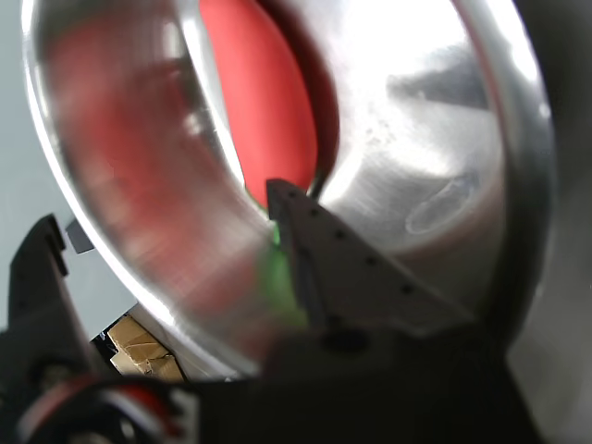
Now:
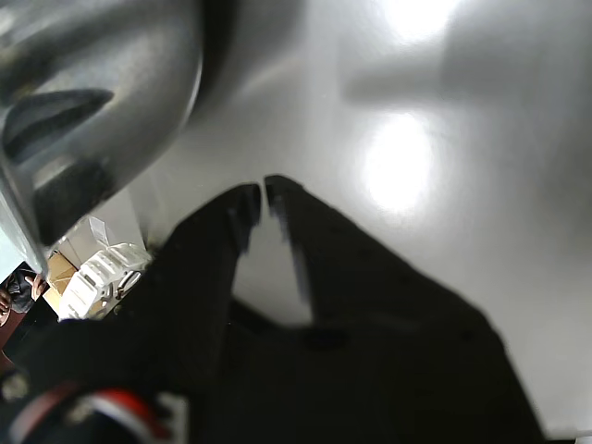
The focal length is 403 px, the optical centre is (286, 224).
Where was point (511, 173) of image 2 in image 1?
out of view
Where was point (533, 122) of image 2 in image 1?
out of view
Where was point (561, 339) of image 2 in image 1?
out of view
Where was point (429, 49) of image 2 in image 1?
out of view
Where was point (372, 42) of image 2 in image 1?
out of view
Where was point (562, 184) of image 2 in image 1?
out of view
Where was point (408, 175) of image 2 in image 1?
out of view
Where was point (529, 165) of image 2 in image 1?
out of view
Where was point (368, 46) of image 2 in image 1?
out of view
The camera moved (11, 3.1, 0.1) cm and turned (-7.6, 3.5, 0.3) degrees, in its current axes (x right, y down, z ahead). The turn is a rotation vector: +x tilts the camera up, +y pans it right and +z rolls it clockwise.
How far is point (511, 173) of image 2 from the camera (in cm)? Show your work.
In image 1: out of view, so can't triangulate
Depth by eye ≈ 11.1 cm
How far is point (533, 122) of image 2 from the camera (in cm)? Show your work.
In image 1: out of view, so can't triangulate
Depth by eye ≈ 9.5 cm
